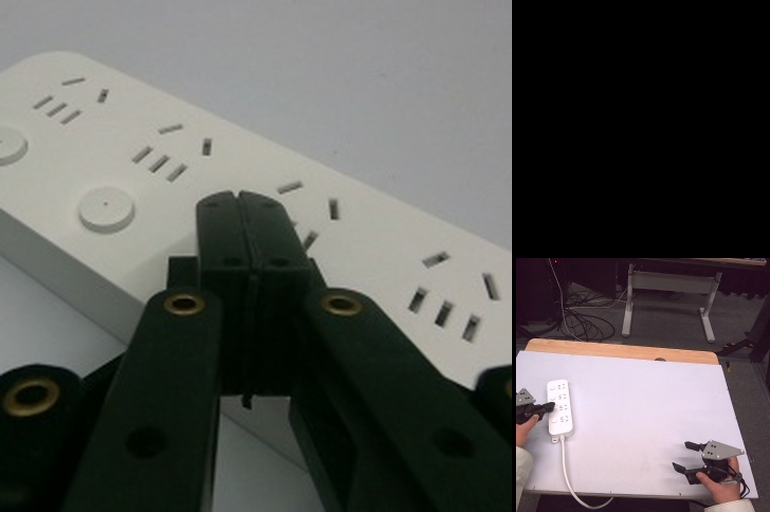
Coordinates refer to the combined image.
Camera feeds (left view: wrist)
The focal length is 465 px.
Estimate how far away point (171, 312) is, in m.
0.074
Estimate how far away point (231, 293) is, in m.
0.083
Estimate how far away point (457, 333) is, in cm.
10.3
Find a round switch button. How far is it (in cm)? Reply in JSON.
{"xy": [107, 208], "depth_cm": 12.1}
